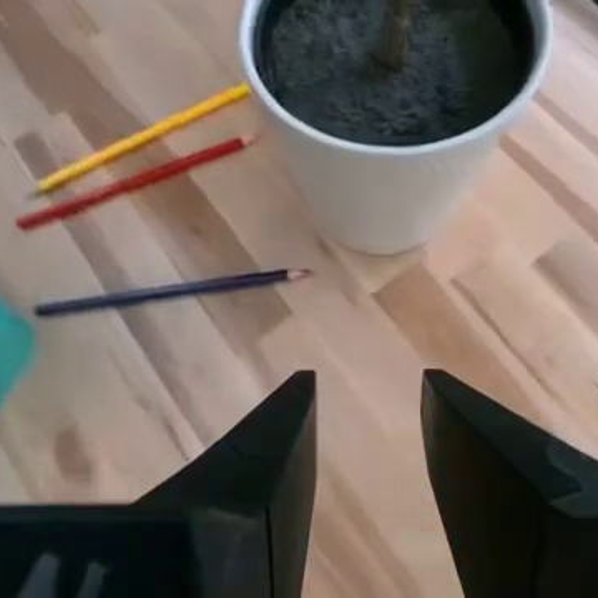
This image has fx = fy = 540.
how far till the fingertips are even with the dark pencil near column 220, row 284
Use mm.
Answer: About 224 mm.
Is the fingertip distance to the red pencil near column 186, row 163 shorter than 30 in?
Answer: Yes
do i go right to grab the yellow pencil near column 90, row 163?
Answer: No
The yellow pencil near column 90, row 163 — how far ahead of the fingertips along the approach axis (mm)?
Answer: I'd say 286 mm.
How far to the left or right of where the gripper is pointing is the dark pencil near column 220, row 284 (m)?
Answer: About 0.076 m left.
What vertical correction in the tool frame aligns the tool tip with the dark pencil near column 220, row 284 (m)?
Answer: It's 0.054 m down.
